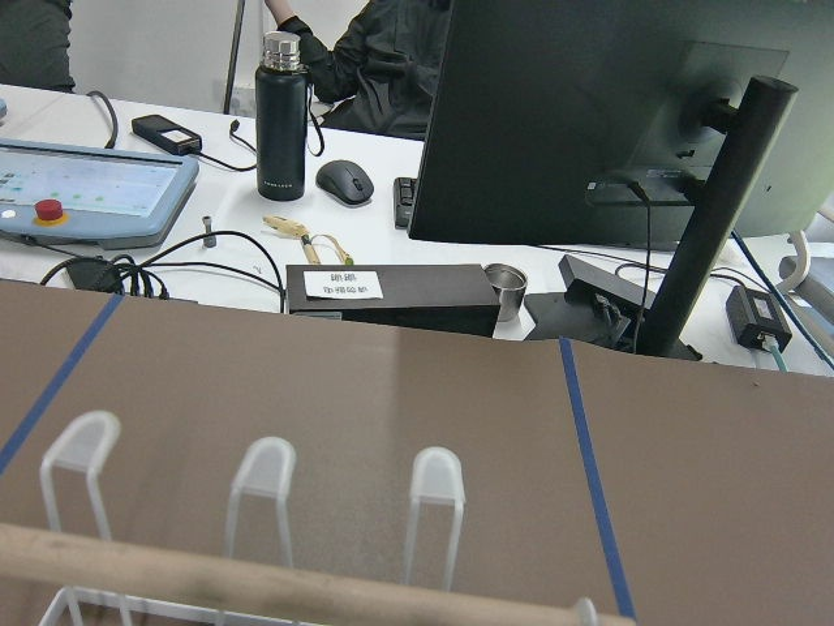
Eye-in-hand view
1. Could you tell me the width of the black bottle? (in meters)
Approx. 0.068 metres.
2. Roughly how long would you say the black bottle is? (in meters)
Approx. 0.228 metres.
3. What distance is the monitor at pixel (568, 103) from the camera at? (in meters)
Approx. 0.534 metres.
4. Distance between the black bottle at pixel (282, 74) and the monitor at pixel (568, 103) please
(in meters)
Approx. 0.431 metres.
